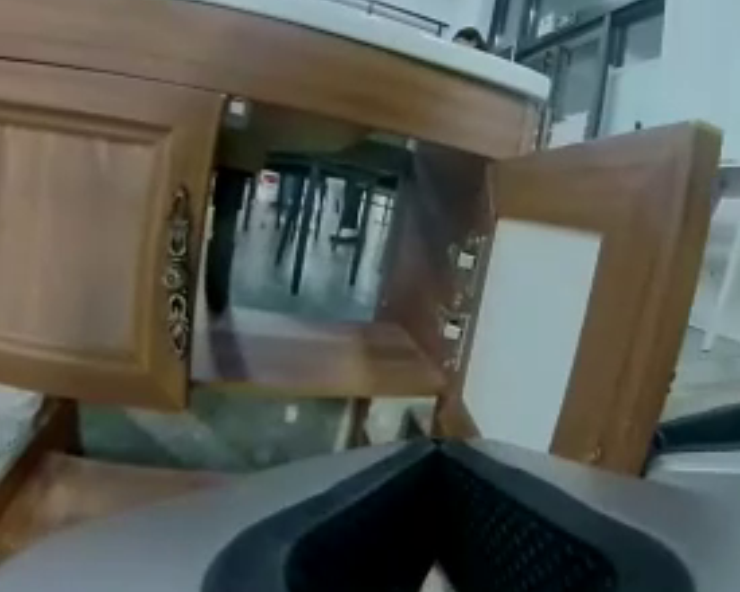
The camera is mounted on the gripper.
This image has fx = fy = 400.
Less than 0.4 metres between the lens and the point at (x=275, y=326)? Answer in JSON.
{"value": false}

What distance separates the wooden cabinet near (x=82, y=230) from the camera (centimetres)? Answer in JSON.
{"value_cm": 31.1}

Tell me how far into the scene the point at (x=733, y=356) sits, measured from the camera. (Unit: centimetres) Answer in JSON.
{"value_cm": 130.5}

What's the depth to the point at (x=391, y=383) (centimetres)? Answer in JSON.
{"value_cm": 44.3}

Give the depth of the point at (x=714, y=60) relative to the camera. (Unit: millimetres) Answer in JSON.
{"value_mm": 1703}

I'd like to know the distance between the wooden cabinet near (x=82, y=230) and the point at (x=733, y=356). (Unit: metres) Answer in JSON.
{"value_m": 2.026}

